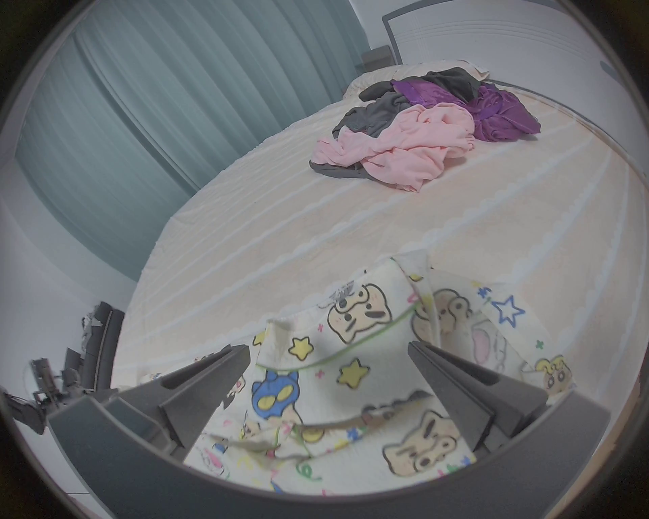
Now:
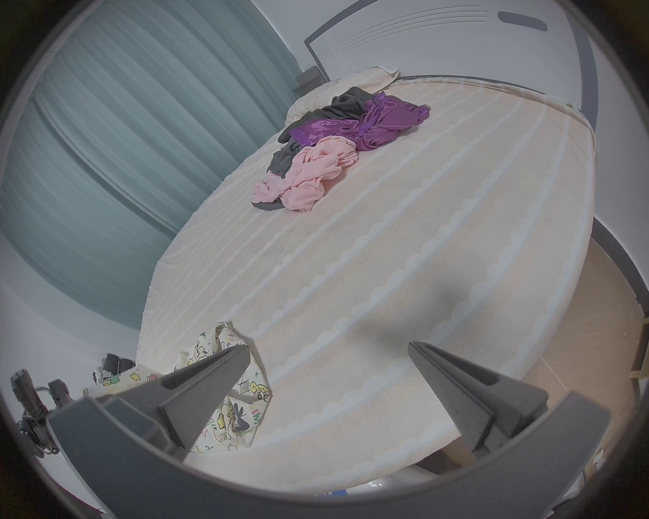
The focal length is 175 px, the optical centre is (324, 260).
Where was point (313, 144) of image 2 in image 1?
[427, 106]
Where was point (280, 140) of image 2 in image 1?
[362, 98]
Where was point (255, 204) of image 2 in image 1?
[315, 165]
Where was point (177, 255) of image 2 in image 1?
[193, 214]
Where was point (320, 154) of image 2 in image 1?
[441, 120]
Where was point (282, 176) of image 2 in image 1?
[372, 135]
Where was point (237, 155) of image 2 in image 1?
[282, 120]
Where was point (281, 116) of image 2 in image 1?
[338, 89]
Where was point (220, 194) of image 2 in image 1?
[258, 155]
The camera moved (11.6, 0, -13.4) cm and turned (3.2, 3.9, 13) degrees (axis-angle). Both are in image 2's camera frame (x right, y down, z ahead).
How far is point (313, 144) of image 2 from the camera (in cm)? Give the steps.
Same point in image 1: (427, 106)
Lens distortion: too large to triangulate
Estimated depth ≈ 35.1 cm
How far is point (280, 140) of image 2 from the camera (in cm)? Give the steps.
Same point in image 1: (362, 98)
Lens distortion: too large to triangulate
Estimated depth ≈ 46.2 cm
